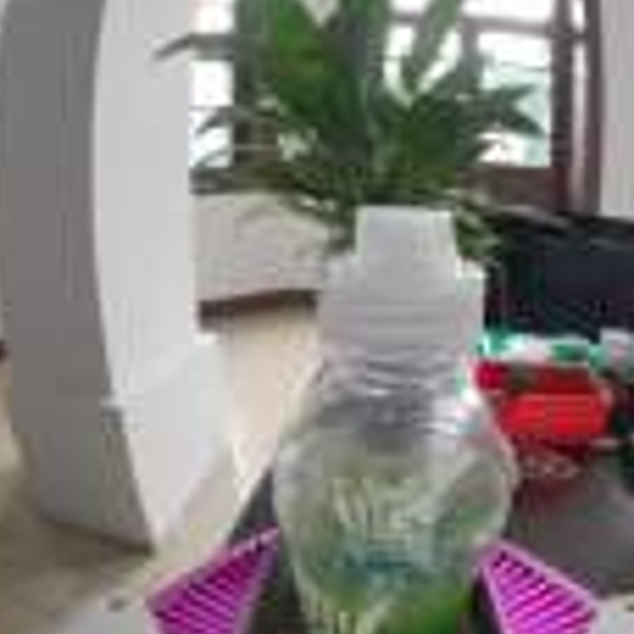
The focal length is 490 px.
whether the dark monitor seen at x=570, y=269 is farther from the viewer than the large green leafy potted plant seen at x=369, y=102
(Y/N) Y
